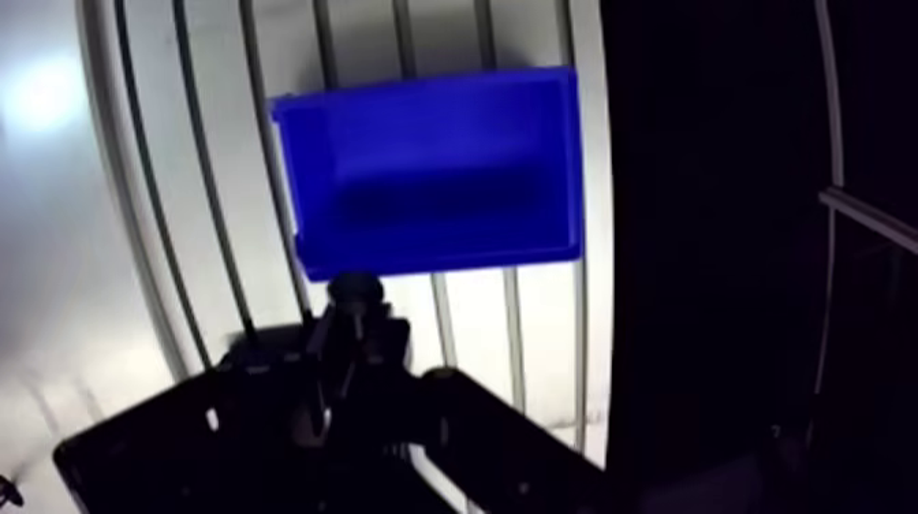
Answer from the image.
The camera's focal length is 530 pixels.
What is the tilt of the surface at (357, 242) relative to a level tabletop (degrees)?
83
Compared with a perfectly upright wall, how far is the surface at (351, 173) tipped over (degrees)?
88
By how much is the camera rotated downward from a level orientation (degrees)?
69
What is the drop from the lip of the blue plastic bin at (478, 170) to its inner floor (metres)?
0.07
